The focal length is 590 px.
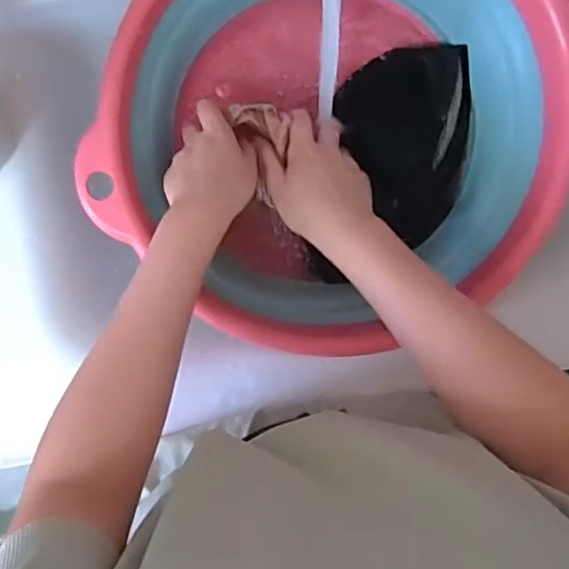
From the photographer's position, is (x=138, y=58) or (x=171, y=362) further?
(x=138, y=58)

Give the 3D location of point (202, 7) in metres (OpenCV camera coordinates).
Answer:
(-0.070, -0.228, 0.480)

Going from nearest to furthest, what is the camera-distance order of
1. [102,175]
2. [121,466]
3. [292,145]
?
1. [121,466]
2. [102,175]
3. [292,145]

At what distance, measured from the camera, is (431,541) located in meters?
0.275

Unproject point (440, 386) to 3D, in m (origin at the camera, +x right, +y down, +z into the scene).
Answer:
(0.098, 0.066, 0.405)

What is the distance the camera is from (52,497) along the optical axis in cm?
32.2

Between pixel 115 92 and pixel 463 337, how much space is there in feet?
1.007

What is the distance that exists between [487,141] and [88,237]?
361 millimetres

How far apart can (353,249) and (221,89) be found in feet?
0.760

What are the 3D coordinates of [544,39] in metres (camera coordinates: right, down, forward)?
(0.190, -0.184, 0.477)

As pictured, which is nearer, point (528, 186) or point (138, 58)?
point (138, 58)

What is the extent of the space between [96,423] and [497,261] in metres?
0.334

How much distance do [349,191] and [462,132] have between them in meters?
0.164

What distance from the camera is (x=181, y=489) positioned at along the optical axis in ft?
1.048

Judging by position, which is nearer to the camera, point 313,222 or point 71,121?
point 313,222

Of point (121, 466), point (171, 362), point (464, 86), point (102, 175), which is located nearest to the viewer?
point (121, 466)

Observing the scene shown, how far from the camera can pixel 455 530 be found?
280 millimetres

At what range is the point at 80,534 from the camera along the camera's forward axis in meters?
0.298

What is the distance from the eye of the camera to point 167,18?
1.503ft

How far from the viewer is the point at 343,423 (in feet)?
1.306

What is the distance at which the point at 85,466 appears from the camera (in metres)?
0.338

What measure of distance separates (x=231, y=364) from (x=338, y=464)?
0.175 metres

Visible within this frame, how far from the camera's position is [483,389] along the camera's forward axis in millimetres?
391
